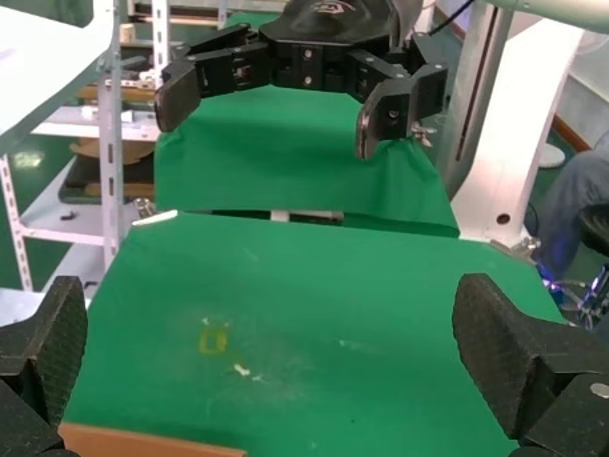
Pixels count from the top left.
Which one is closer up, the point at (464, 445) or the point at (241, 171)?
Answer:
point at (464, 445)
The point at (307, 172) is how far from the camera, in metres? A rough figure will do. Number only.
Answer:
1.4
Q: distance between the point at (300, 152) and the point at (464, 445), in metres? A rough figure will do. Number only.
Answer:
0.9
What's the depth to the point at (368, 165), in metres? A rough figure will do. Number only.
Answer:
1.4
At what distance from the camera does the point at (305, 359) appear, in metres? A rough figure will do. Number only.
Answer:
0.7
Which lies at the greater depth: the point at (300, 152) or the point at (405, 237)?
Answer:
point at (300, 152)
